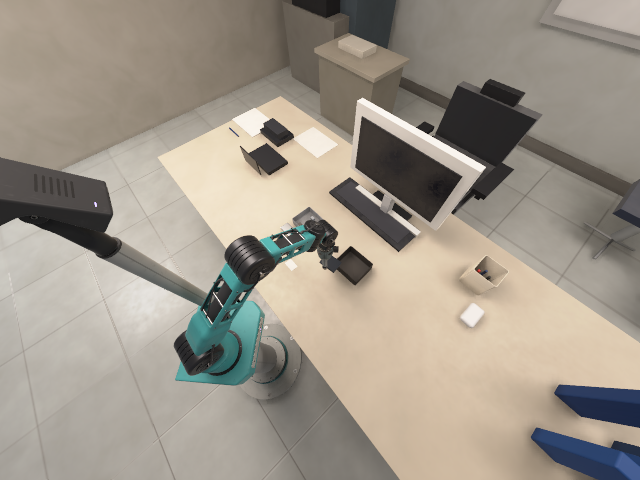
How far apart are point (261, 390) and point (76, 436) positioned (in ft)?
4.027

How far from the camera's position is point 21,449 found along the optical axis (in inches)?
58.38

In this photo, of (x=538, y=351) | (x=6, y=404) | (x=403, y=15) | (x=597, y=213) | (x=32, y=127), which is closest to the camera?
(x=538, y=351)

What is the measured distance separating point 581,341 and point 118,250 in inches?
66.47

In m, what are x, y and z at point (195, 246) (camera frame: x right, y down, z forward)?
(-1.173, 0.061, 2.171)

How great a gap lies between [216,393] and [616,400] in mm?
1937

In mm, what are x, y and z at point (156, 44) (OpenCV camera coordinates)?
(-1838, -2198, 2589)

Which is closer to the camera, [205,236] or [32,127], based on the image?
[205,236]

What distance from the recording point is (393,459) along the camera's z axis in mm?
826

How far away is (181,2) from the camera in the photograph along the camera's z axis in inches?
98.64

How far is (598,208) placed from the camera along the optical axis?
87.32 inches

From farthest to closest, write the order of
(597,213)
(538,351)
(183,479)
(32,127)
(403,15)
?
1. (403,15)
2. (32,127)
3. (597,213)
4. (183,479)
5. (538,351)

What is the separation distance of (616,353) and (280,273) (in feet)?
4.884

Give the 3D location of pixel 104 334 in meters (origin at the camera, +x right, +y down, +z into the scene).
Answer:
(-1.695, 0.743, 1.812)

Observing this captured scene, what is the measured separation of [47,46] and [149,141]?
103.1 centimetres

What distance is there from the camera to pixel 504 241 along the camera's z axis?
2082 mm

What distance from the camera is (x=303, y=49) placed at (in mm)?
3062

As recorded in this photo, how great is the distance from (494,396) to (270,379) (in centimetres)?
120.9

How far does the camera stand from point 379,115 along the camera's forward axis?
0.953m

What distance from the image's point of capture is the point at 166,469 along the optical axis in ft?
4.630

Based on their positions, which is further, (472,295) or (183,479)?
(183,479)

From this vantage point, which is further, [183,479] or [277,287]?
[183,479]

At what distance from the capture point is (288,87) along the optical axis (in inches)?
135.89
